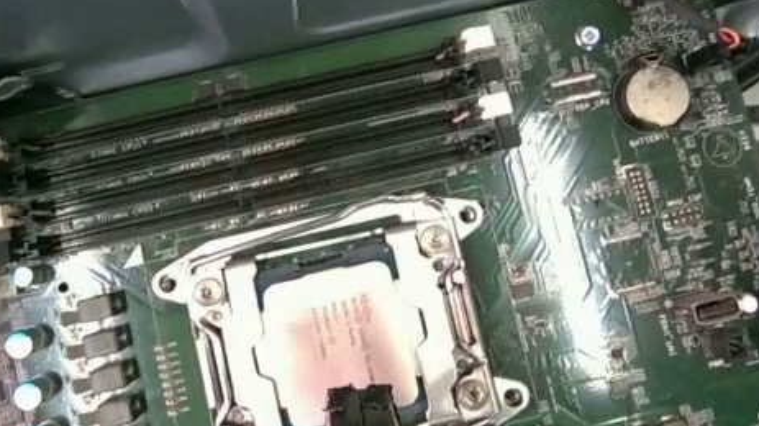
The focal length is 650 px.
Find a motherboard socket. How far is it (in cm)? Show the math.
Pixel: (228, 289)
Opposite edges: (201, 374), (476, 306)
Size in pixels = √((476 - 201)² + (374 - 306)²) = 283 px
True size ≈ 8.4 cm
Distance = focal length · true size / size in pixels = 650 · 8.4 / 283 = 19.3 cm
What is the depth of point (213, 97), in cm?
20.4
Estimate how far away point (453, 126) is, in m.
0.201
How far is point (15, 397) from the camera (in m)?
0.186
